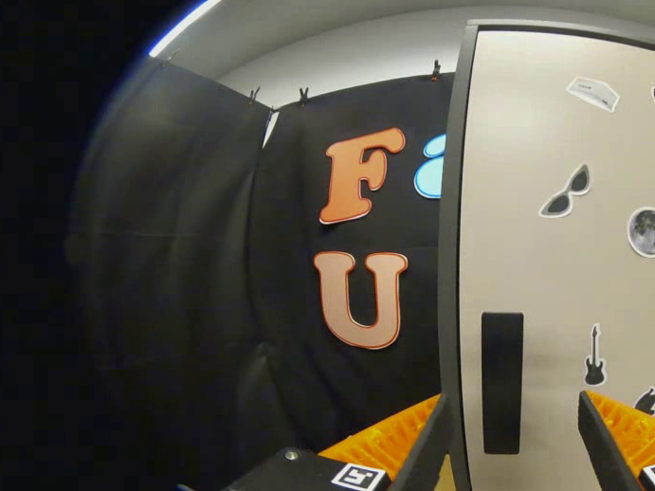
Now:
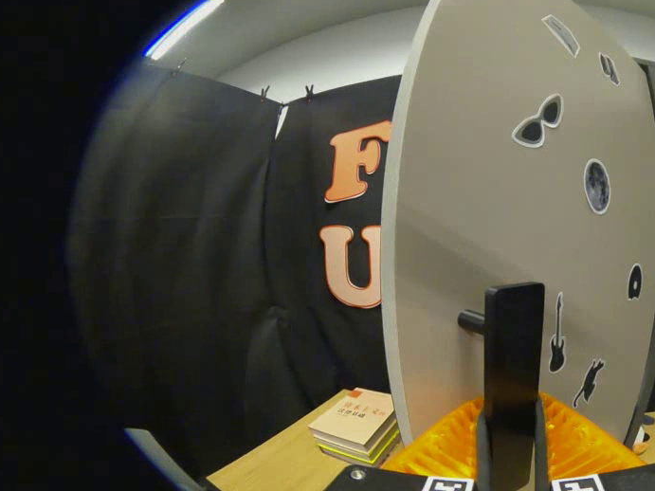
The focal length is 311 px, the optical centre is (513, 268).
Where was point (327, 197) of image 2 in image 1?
[322, 217]
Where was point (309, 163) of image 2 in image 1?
[301, 176]
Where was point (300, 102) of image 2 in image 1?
[293, 107]
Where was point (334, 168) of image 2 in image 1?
[330, 182]
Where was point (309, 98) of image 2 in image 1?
[303, 102]
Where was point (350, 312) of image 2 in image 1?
[352, 352]
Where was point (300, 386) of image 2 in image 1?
[298, 430]
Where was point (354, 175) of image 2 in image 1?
[356, 192]
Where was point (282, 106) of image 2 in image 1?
[272, 111]
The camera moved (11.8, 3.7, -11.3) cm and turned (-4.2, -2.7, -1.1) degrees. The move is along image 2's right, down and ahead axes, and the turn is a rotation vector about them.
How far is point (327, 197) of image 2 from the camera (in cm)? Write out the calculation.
In image 1: (322, 217)
Lens distortion: too large to triangulate
Depth ≈ 88.3 cm
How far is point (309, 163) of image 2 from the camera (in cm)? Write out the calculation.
In image 1: (301, 176)
Lens distortion: too large to triangulate
Depth ≈ 88.8 cm
